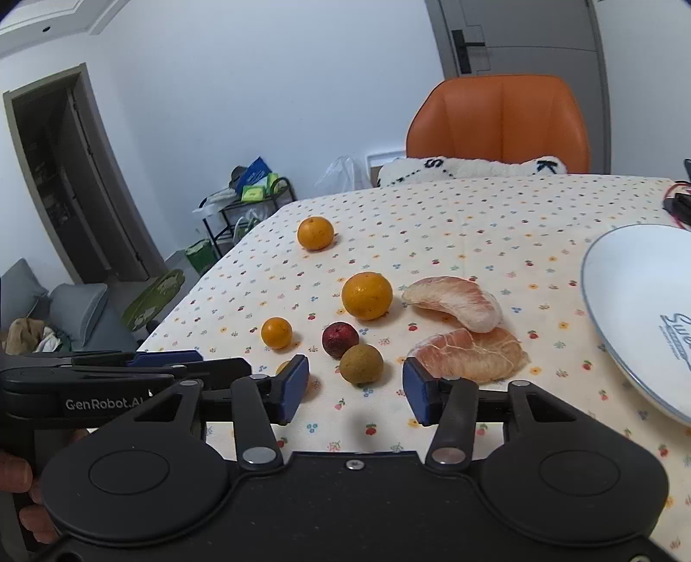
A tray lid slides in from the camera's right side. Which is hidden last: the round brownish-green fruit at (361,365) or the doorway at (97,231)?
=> the doorway
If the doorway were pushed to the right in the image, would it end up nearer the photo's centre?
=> yes
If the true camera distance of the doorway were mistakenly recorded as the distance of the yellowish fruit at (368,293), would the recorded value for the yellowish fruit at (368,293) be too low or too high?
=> too high
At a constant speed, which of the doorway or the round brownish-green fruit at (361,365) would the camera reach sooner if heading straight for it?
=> the round brownish-green fruit
